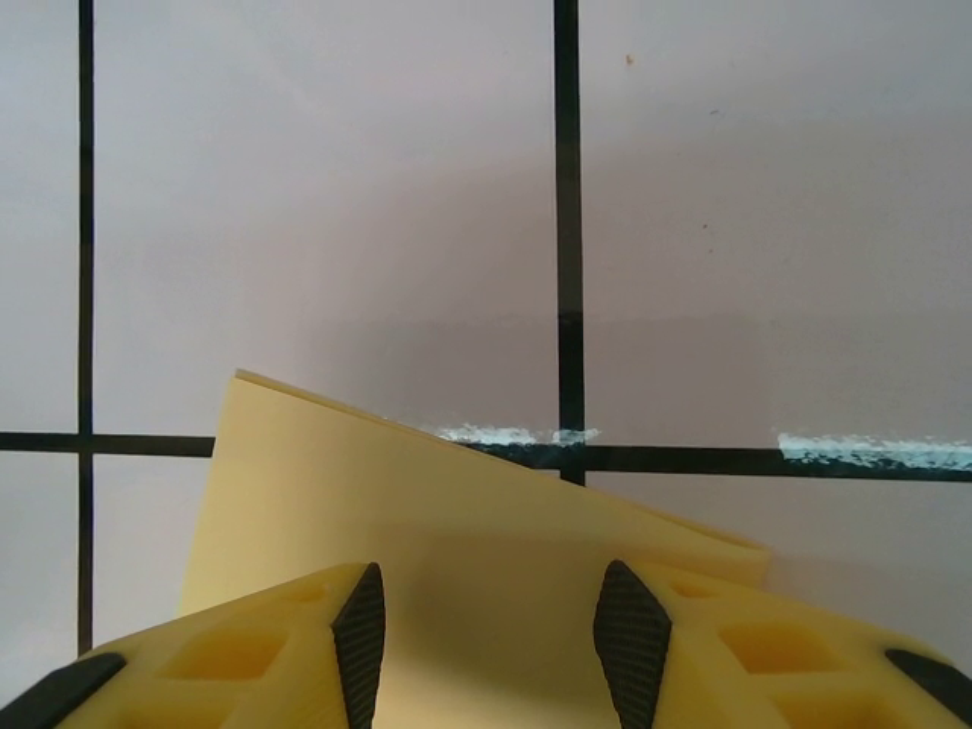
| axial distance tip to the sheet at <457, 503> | 1.0 cm |
